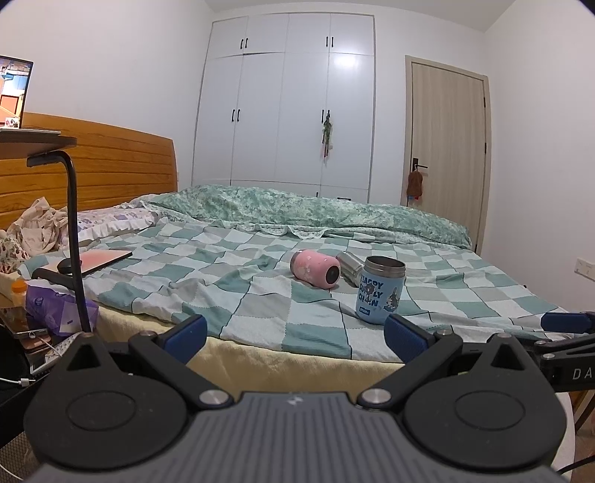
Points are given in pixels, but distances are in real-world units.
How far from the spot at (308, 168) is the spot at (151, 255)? 189.2 centimeters
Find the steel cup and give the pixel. (350, 265)
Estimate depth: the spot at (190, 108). 232.9 centimeters
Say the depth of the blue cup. 47.0 centimeters
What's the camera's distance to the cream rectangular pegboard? Not in this picture
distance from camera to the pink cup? 65.0 centimeters
